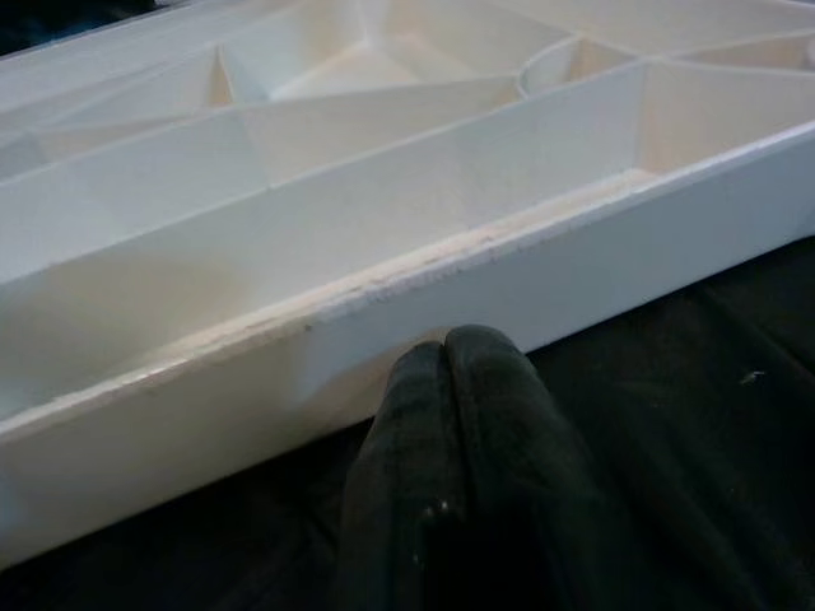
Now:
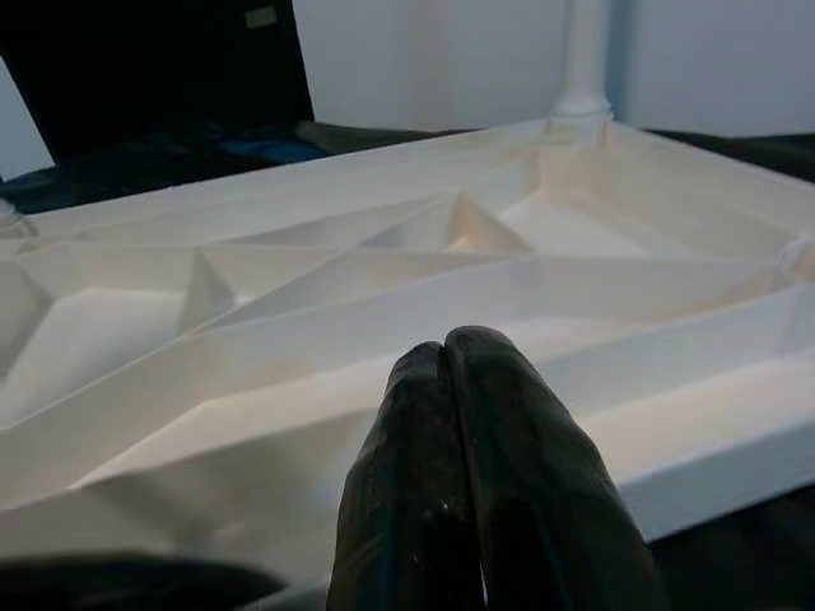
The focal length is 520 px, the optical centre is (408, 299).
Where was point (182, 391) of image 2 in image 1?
out of view
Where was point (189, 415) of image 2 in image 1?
out of view
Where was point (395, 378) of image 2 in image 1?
on the gripper
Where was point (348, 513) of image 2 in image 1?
on the gripper
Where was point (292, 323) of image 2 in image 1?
out of view
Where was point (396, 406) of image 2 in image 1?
on the gripper
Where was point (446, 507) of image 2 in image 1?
on the gripper
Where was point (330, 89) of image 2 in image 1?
out of view
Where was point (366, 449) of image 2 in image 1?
on the gripper
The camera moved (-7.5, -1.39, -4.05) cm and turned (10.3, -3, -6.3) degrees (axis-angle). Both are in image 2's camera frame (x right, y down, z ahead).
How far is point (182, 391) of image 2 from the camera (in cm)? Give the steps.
In image 1: out of view, so can't triangulate
Estimated depth ≈ 19.0 cm
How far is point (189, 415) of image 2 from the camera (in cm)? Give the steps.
In image 1: out of view, so can't triangulate
Estimated depth ≈ 19.0 cm
